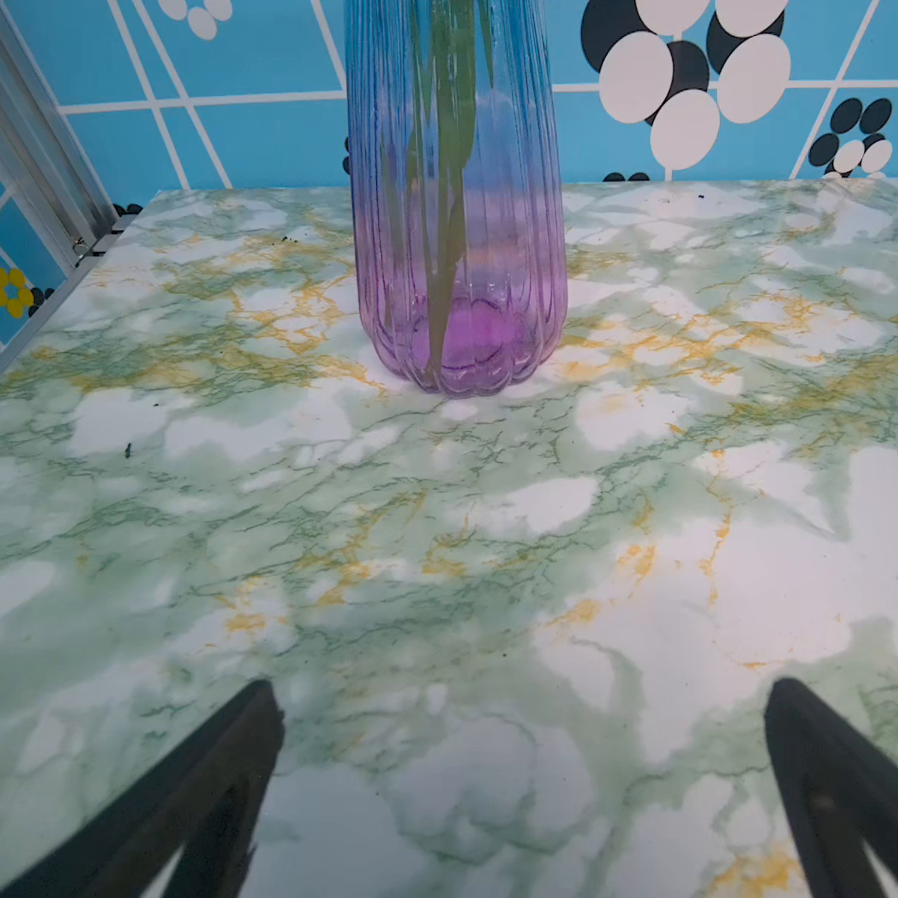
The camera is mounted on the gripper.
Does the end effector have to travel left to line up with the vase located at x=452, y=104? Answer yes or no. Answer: yes
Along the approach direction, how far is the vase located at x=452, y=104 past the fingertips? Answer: 15.6 cm
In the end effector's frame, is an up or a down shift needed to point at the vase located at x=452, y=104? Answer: up
